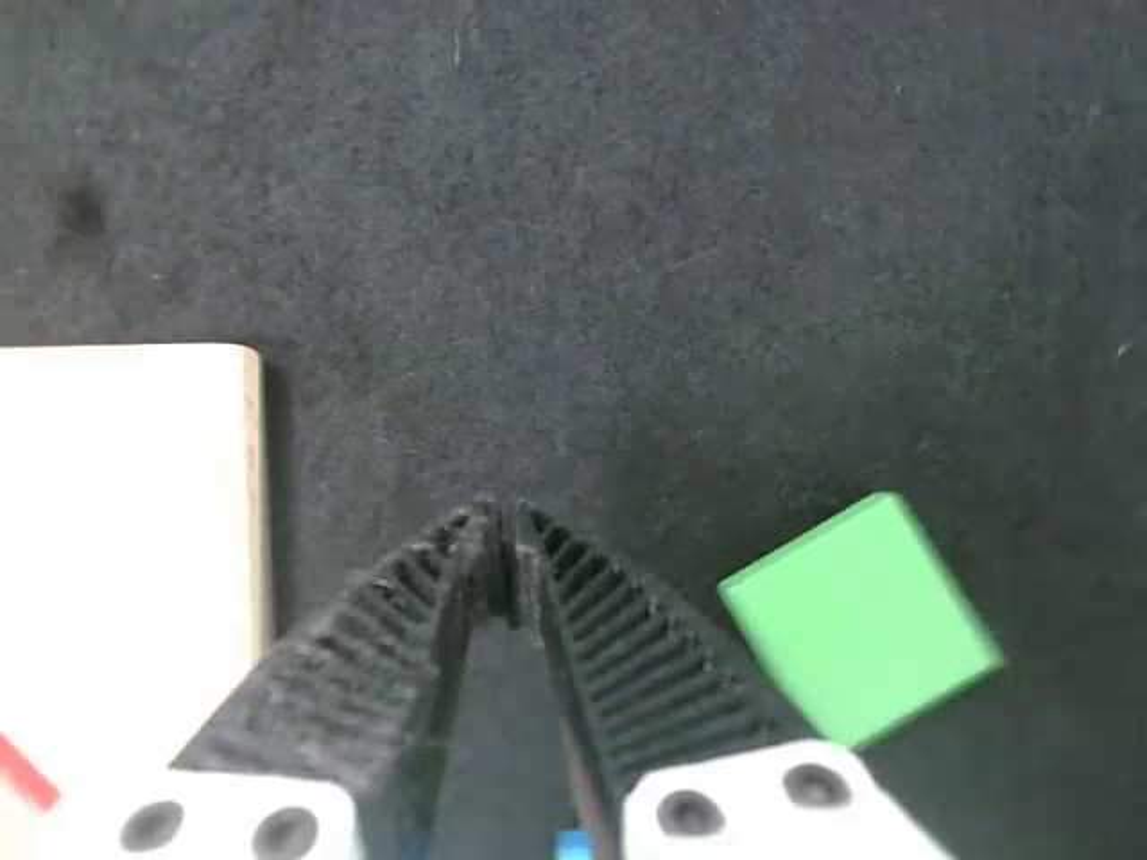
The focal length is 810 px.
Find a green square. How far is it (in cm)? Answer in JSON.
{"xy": [862, 619], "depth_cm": 14.4}
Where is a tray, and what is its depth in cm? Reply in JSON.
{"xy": [124, 484], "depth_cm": 15.7}
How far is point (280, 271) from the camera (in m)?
0.161
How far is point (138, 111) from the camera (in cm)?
16.3
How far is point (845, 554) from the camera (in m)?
0.145
